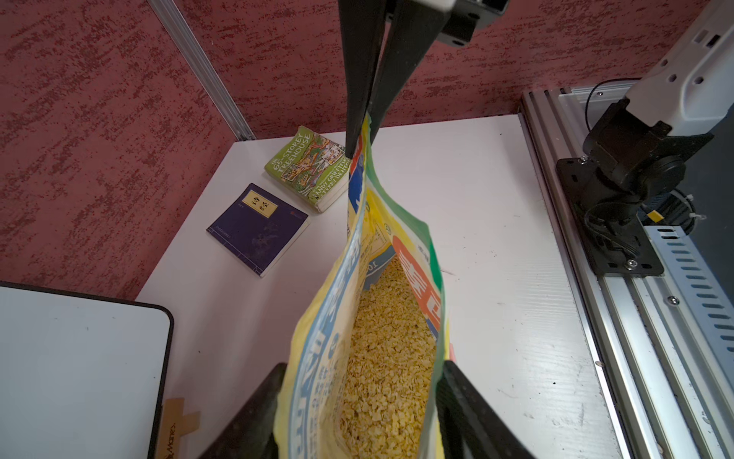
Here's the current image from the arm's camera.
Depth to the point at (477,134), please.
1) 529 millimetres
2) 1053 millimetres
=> 1)
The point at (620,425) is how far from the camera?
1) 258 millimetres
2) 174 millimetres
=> 1)
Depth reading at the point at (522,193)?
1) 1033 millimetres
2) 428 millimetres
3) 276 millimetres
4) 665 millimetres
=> 2)
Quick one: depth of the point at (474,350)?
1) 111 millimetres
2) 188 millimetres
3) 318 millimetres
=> 3)
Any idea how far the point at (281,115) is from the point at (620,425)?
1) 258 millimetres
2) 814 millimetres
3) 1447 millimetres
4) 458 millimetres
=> 2)
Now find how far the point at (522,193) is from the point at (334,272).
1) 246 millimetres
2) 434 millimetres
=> 2)
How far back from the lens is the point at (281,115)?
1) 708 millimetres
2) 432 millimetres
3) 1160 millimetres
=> 1)
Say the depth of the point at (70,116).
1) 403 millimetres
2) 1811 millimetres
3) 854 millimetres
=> 1)
